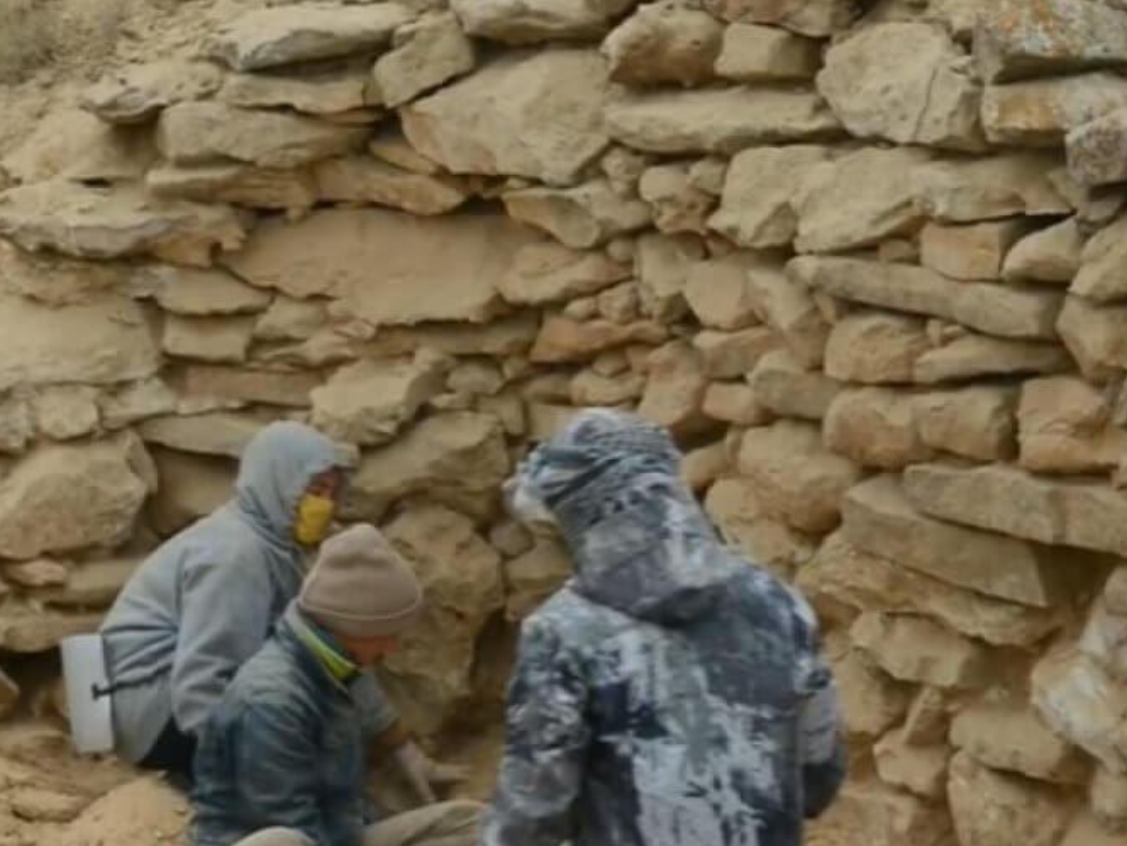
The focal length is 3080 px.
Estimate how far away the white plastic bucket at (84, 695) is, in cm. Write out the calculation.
Edges: (81, 633), (92, 757)
Physical span ≈ 34.2 cm
Apparent span = √((92 − 81)² + (757 − 633)²) = 124 px
Depth = focal length × physical span / apparent span = 3080 × 34.2 / 124 = 849.5 cm
